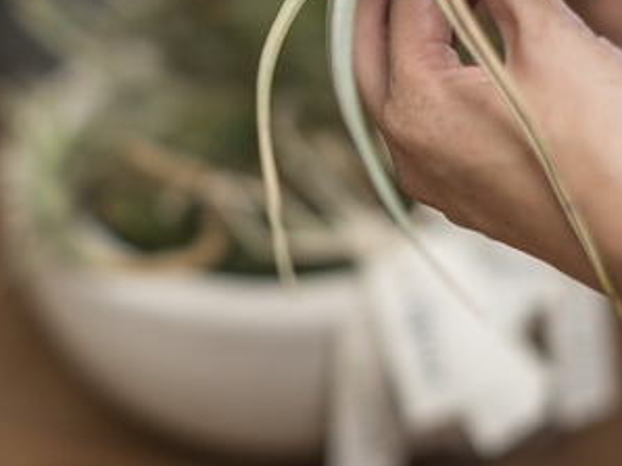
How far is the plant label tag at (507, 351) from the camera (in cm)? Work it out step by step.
Endpoints: (476, 236), (484, 455)
Real size ≈ 7.4 cm
Size in the image = √((484 - 476)² + (455 - 236)²) = 219 px
Focal length ≈ 1550 px
Distance = focal length · real size / size in the image = 1550 · 7.4 / 219 = 52.4 cm
